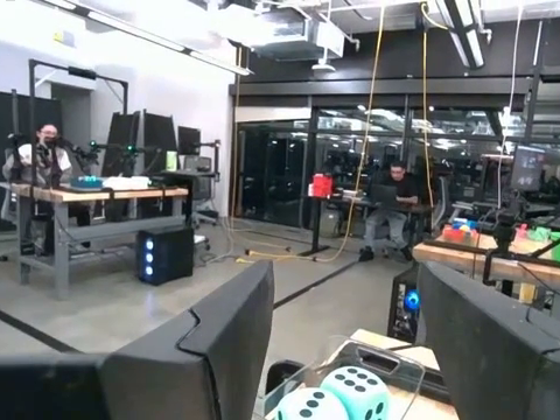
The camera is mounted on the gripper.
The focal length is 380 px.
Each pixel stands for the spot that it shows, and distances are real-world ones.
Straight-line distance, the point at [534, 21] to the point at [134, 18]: 4.3 m.
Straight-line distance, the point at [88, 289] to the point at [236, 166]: 3.1 m.
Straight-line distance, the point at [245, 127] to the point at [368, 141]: 2.0 m.
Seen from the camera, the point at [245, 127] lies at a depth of 5.9 m.
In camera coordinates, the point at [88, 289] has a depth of 3.5 m.
